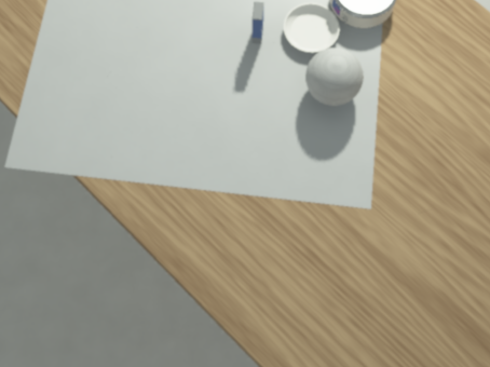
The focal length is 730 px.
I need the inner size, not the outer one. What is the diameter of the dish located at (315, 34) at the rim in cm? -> 6.8
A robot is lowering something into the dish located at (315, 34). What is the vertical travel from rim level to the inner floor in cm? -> 1.1
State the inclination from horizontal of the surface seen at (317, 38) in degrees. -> 0
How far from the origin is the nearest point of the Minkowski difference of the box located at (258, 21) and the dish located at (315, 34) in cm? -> 2.6
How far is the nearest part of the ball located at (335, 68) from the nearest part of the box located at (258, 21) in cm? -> 7.3
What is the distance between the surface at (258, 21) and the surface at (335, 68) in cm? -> 11.3
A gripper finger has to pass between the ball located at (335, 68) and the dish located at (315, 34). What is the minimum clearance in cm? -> 1.8
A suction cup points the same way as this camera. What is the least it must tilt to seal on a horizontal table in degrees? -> 16
